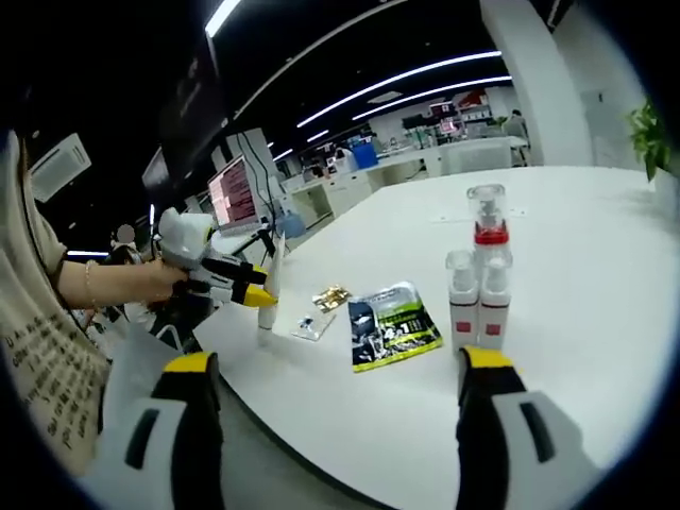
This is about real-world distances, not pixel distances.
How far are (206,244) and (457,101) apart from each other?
6.599 m

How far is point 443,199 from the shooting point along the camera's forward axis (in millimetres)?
687

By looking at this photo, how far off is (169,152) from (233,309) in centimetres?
71.0

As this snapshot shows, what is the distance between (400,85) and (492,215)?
6.102 metres

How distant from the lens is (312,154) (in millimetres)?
5383

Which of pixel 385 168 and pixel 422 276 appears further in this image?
pixel 385 168

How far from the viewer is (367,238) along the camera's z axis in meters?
0.626

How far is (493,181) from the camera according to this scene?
67.2 centimetres

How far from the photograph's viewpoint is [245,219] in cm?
68.3

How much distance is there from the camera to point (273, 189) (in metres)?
3.972

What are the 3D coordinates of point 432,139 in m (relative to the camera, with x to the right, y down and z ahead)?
(2.172, -2.633, 4.304)

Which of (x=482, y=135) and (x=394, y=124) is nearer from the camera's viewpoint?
(x=482, y=135)

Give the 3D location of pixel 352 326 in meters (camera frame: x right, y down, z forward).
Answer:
(0.021, 0.110, 0.324)

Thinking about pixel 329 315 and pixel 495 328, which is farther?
pixel 329 315

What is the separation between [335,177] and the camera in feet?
9.738

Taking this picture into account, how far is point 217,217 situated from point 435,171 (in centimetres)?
210.9

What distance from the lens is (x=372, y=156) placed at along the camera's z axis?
2.822m

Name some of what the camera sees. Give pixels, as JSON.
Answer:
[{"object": "clear sachet", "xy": [311, 326]}]
